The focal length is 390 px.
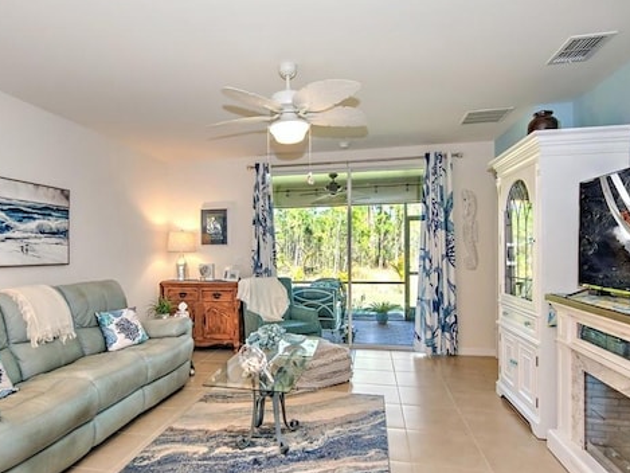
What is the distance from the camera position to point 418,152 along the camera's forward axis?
5.26 metres

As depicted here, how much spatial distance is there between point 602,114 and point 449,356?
10.0ft

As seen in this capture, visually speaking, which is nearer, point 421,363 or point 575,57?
point 575,57

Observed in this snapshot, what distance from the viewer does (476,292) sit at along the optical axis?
16.8ft

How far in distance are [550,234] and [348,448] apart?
81.8 inches

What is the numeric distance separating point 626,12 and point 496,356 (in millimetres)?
3866

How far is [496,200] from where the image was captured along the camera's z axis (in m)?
5.10

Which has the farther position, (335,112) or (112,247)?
(112,247)

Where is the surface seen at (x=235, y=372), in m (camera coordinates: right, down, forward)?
(-0.60, 1.03, 2.91)

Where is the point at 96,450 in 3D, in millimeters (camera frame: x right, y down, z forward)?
(-1484, 1452, 2574)

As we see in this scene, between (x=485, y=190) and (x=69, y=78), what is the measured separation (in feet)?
15.1

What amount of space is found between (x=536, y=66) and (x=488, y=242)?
2606 millimetres

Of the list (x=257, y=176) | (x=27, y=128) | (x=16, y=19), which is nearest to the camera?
(x=16, y=19)

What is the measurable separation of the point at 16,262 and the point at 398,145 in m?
4.33

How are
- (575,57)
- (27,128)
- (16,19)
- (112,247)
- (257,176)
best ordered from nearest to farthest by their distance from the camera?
(16,19) → (575,57) → (27,128) → (112,247) → (257,176)

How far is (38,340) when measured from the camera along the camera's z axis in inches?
111

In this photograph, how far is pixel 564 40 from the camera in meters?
2.58

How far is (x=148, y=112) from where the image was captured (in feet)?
12.1

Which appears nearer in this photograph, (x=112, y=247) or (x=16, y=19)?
(x=16, y=19)

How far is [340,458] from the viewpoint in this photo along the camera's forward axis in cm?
251

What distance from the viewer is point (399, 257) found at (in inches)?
227

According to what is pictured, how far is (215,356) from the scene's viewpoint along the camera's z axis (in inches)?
193

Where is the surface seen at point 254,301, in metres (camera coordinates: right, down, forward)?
(-0.76, 0.82, 4.87)
